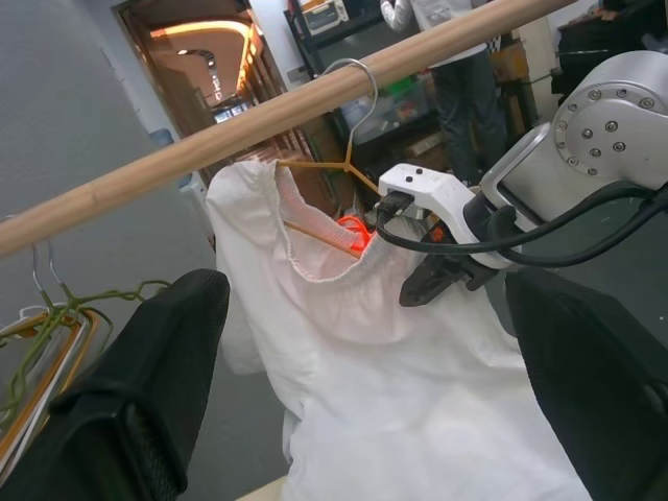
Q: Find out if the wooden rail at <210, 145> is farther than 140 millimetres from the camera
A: Yes
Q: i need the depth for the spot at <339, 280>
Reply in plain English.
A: Depth: 373 millimetres.
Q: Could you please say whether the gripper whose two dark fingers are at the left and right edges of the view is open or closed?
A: It is open
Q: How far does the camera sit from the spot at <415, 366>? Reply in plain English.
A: Its depth is about 386 millimetres.
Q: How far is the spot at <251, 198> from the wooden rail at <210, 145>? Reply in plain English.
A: Around 55 millimetres, point to point.
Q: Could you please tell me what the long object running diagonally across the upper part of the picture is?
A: A wooden rod
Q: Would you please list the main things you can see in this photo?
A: A white garment, several clothes hangers, a wooden rod, a robot arm, dark gripper fingers, a person and some shelves are in view.
